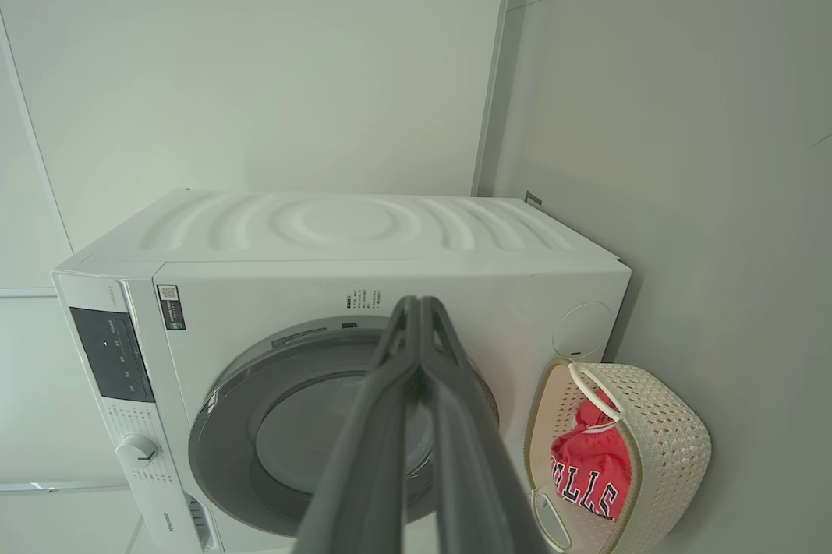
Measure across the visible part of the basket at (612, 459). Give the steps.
Real span: about 25.8 cm
Opposite edges: (525, 451), (705, 469)
Span in pixels = sqrt((705 - 525)^2 + (469 - 451)^2) = 181 px
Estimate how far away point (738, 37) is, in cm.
42.8
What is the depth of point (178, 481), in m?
0.65
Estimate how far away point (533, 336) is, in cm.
57.4
